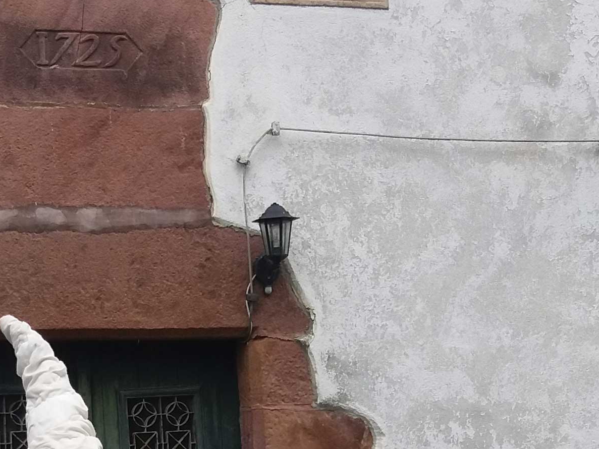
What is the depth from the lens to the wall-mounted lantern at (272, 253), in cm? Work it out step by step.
Edge pixels: (283, 206), (264, 292)
Physical span across the line of sight: about 34.3 cm
Span in the image = sqrt((283 - 264)^2 + (292 - 206)^2) = 88 px
Focal length: about 1640 px
Distance = focal length * physical span / span in the image = 1640 * 34.3 / 88 = 639.2 cm
